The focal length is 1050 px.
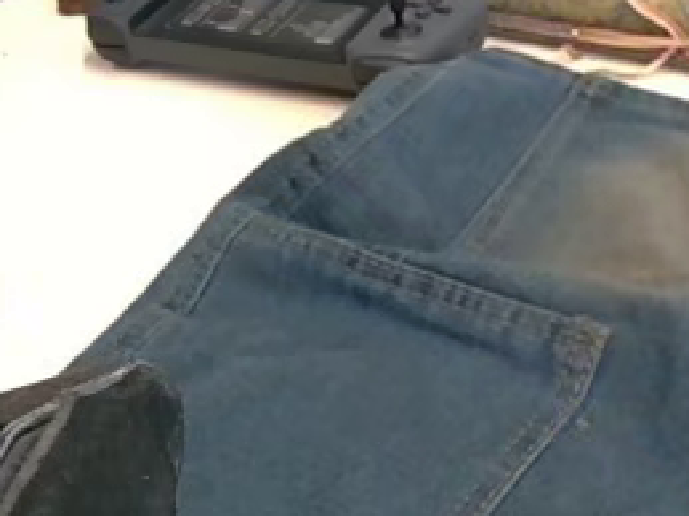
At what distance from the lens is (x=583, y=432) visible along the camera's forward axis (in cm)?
29.9

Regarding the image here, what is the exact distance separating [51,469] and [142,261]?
34.4cm

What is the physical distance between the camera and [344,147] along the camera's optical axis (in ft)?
1.40

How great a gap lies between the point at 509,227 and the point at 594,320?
0.08 metres

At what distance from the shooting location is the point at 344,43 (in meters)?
0.53

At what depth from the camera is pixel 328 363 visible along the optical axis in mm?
343

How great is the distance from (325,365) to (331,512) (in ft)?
0.22

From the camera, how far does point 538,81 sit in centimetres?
49.7

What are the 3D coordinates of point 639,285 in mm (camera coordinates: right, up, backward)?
(103, -9, -357)

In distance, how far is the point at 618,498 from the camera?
27.6cm

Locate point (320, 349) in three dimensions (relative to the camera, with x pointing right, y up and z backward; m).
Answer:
(-0.008, -0.030, -0.350)

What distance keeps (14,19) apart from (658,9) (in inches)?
14.60

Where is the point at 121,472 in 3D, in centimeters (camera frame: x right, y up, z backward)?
(-1.8, -1.7, -8.4)

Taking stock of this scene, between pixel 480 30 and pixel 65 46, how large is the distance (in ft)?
0.76

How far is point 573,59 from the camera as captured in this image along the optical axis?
55.5 cm

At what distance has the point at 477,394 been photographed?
318mm

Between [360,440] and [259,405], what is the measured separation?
38mm

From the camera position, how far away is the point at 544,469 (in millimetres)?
287
